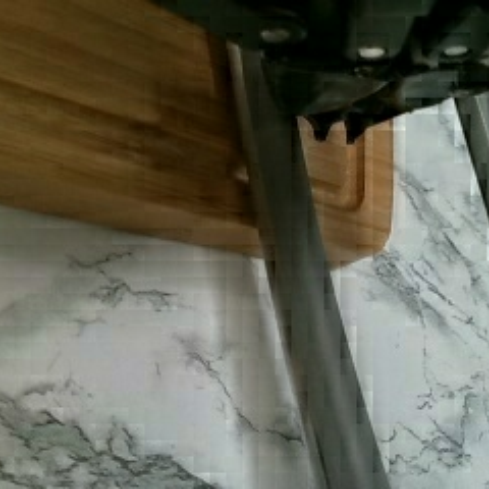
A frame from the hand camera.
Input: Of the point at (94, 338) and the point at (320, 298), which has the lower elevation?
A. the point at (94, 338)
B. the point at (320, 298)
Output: A
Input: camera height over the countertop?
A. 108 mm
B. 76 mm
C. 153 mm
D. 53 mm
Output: C
